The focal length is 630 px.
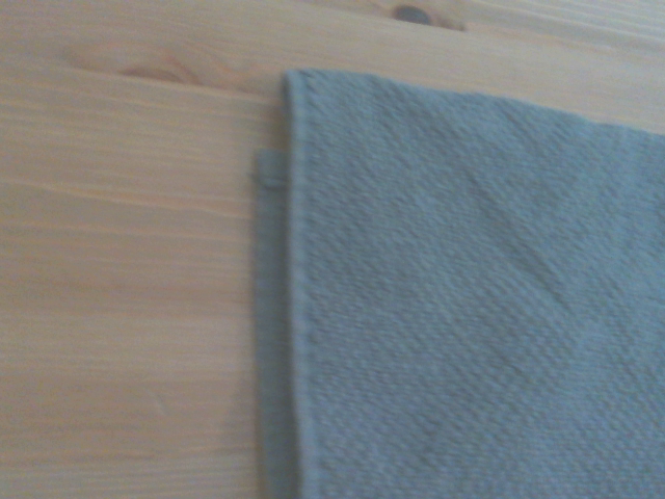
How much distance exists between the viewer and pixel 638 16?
34.7 cm

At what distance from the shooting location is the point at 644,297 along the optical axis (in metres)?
0.288

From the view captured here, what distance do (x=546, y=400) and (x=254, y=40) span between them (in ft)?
0.637

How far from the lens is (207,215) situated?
0.809ft

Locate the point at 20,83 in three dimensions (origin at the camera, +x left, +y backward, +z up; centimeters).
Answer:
(11.5, -23.6, 6.5)

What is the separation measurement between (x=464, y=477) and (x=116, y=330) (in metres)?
0.139

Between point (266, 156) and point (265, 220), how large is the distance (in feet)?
0.090

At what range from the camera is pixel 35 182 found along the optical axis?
229mm

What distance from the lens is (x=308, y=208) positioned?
0.248 metres

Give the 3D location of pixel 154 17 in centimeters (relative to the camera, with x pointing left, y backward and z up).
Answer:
(7.2, -26.0, 9.8)

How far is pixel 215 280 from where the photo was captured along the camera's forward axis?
0.241 m

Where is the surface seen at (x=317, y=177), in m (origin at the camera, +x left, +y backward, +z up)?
(0.005, -0.253, 0.032)

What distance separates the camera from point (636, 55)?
338 millimetres

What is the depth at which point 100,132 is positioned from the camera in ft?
0.793

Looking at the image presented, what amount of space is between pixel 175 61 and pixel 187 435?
5.82 inches

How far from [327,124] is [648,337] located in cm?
17.1

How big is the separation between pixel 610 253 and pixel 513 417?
0.094 metres

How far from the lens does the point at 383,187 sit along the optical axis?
26.0 cm
